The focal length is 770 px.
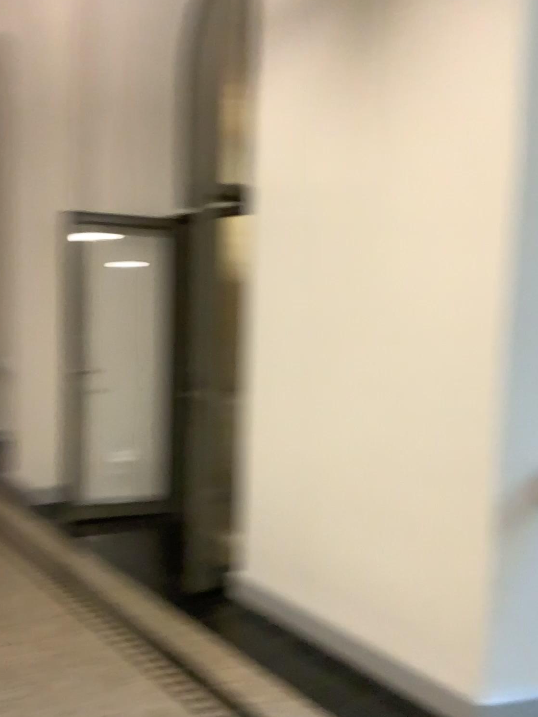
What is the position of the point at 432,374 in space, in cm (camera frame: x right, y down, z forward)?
(61, 6, 287)

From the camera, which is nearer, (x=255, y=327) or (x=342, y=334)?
(x=342, y=334)

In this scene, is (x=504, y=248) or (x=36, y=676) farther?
(x=36, y=676)

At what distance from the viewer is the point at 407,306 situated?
298 centimetres

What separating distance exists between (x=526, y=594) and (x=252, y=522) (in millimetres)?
1480

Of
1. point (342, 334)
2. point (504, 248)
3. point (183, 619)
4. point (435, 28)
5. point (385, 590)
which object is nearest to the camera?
point (504, 248)

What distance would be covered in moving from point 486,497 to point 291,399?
1.16 meters

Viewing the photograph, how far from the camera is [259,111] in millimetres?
3774

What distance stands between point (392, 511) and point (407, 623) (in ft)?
1.43

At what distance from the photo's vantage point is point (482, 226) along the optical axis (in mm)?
2694

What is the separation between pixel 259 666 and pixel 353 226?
1.87 metres

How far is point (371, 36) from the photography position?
3.13 m

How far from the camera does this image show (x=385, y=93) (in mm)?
3070

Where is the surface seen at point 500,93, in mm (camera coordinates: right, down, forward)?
(784, -894, 2634)

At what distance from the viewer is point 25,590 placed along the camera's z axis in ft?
12.9

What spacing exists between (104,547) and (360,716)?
233 centimetres

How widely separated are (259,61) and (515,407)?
2.18 metres

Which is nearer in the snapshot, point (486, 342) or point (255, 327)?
point (486, 342)

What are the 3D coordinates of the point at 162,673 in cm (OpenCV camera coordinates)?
(-43, 127, 307)

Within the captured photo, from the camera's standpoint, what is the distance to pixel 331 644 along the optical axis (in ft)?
10.8

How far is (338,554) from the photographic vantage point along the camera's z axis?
331 centimetres

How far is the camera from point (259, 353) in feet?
12.5

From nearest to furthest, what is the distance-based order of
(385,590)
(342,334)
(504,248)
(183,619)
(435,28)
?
(504,248) < (435,28) < (385,590) < (342,334) < (183,619)
